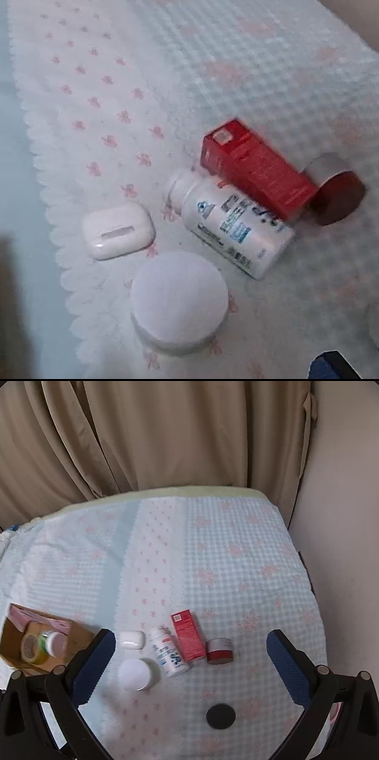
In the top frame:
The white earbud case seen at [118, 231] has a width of 5.6 cm.
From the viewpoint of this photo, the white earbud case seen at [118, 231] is 30.4 cm away.
